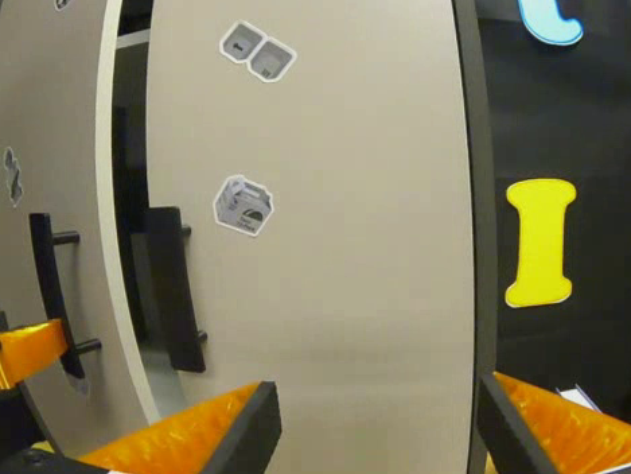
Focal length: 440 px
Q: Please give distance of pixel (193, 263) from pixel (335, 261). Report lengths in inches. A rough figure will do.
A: 4 inches.
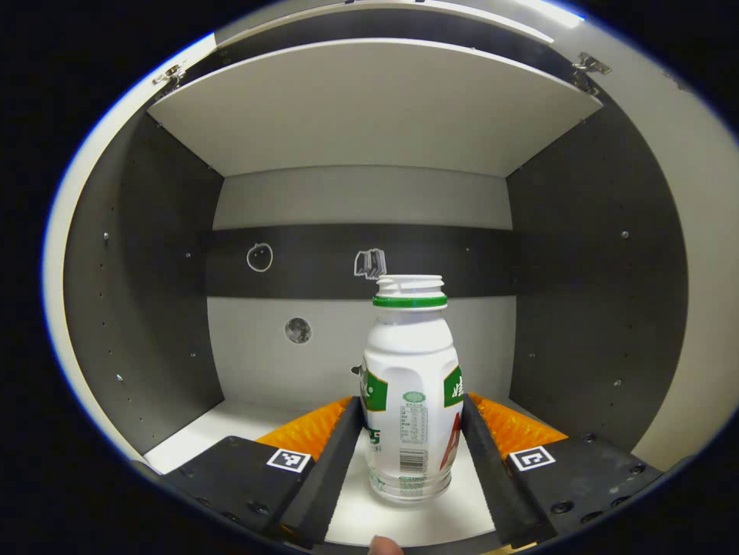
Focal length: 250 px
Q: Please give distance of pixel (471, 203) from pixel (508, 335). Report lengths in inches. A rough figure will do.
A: 10 inches.
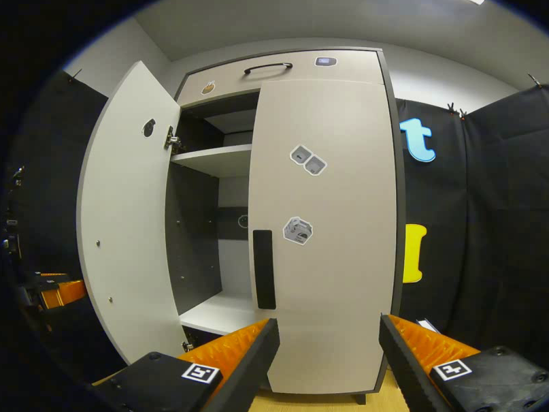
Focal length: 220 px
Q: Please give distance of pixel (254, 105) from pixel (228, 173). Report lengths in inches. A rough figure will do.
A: 10 inches.
